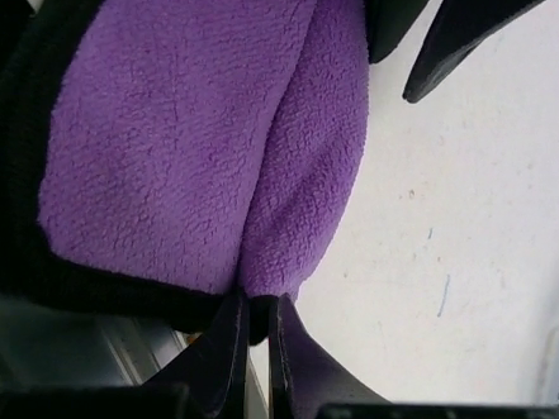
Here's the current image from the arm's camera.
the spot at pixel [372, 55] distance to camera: 18.1cm.
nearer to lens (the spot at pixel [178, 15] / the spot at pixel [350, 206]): The spot at pixel [178, 15].
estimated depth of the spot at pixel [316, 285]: 19.2cm.
